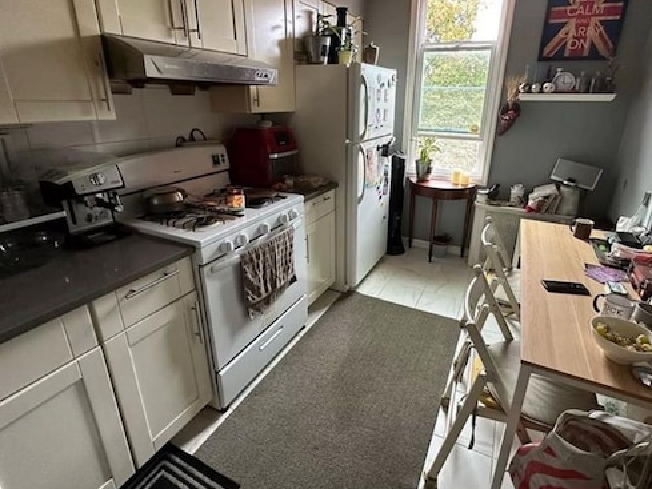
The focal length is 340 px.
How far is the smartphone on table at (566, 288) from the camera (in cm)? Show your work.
Edge pixels: (542, 285), (588, 290)
True size ≈ 17.8 cm
Size in pixels = √((588 − 542)² + (290 − 285)²) = 46 px
Distance from the camera = focal length × true size / size in pixels = 340 × 17.8 / 46 = 131.6 cm
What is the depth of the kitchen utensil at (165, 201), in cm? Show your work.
Edge pixels: (143, 203), (187, 196)
True size ≈ 21.0 cm
Size in pixels = √((187 − 143)² + (203 − 196)²) = 45 px
Distance from the camera = focal length × true size / size in pixels = 340 × 21.0 / 45 = 158.7 cm
